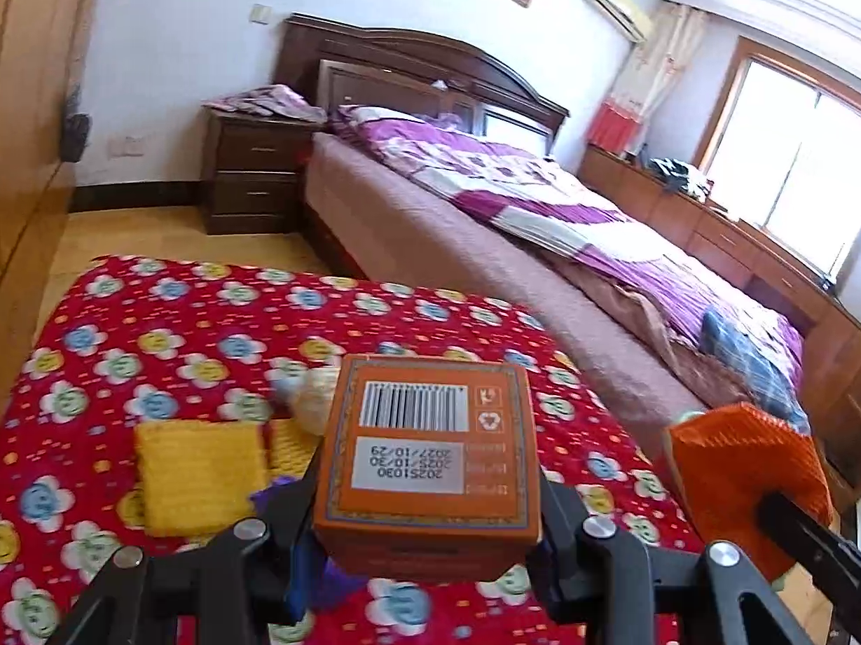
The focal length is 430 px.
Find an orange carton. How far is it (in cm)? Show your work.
Position in the image: (429, 475)
Endpoints: (318, 464), (539, 474)
Span in the image = √((539 − 318)² + (474 − 464)²) = 221 px
True span ≈ 4.4 cm
Depth = focal length × true span ÷ span in the image = 430 × 4.4 ÷ 221 = 8.6 cm
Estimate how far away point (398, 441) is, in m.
0.085
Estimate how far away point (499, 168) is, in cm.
195.7
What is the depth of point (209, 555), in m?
0.064
